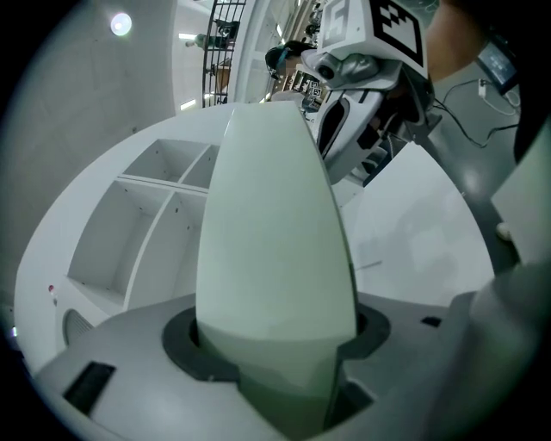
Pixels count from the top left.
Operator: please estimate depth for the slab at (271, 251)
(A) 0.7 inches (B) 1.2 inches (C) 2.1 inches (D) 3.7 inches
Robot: C
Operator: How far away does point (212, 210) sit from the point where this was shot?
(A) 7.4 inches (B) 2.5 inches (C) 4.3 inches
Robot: B
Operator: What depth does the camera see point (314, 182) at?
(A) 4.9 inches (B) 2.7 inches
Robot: B
